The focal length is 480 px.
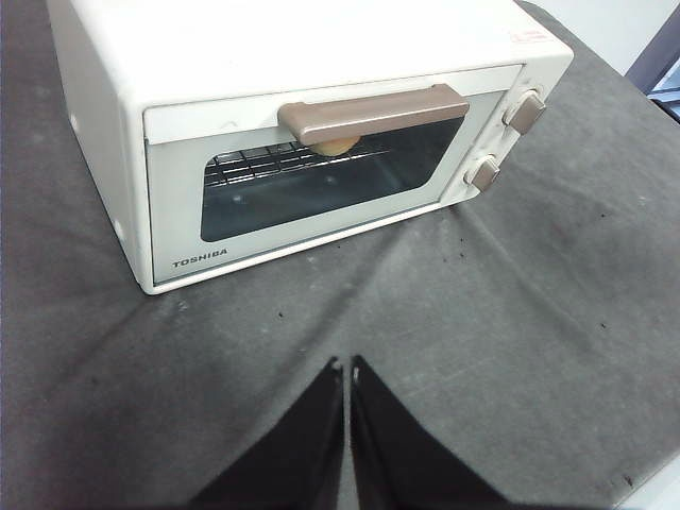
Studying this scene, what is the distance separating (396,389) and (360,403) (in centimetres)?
32.1

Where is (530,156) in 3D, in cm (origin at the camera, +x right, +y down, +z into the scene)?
(25.3, -13.7, 67.2)

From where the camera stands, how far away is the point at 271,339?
399 millimetres

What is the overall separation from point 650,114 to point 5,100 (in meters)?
0.960

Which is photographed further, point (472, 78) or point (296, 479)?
point (472, 78)

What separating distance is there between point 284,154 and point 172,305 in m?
0.177

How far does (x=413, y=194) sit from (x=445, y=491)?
1.392 ft

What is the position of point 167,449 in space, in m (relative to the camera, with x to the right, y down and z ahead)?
(-0.123, 0.132, 0.329)

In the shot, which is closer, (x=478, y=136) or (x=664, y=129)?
(x=478, y=136)

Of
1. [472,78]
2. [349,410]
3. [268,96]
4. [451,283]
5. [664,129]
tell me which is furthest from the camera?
[664,129]

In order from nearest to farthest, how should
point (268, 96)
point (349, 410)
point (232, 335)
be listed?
point (349, 410) < point (268, 96) < point (232, 335)

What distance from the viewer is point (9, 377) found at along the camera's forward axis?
32.9cm

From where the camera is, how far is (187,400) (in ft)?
1.156

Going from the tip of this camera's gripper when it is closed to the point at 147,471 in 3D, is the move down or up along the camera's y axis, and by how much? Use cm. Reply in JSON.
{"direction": "down", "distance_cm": 11.5}

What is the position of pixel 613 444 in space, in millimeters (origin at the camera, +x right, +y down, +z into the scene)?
(235, 168, 430)

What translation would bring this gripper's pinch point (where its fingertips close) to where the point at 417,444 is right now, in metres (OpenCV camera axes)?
(0.011, 0.004, -0.054)

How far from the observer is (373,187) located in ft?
1.647

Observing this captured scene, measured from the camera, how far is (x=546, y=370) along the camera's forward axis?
0.458 meters

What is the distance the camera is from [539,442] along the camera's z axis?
41.0 centimetres

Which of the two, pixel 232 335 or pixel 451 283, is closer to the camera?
pixel 232 335

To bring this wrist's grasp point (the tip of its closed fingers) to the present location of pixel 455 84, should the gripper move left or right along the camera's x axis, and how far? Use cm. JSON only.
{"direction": "right", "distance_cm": 7.8}

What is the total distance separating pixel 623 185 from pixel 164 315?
0.638 meters

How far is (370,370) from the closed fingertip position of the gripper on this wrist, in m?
0.027

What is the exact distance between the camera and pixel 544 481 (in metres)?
0.390

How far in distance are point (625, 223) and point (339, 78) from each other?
0.513 metres

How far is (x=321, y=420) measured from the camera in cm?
8.6

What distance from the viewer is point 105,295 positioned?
0.383 metres
